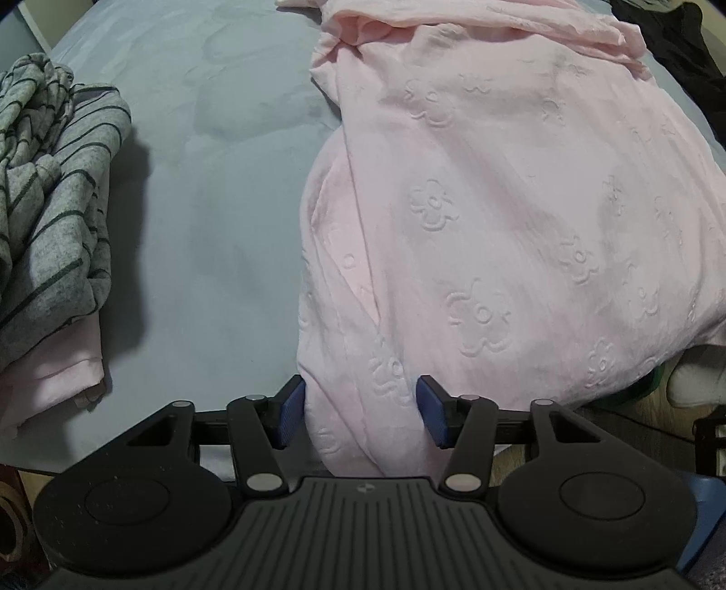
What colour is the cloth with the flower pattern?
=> Pale pink
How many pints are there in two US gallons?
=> There are 16 pints in two US gallons.
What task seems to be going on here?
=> Handling or folding laundry
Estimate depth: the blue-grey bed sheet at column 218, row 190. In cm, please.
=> 19.3 cm
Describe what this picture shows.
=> A black gripper is at the edge of a grey-blue surface where a pale pink cloth with flower shapes is spread out, with a pile of striped grey fabric to the left.
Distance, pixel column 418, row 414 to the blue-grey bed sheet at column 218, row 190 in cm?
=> 17.5 cm
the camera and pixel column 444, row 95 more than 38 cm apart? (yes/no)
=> no
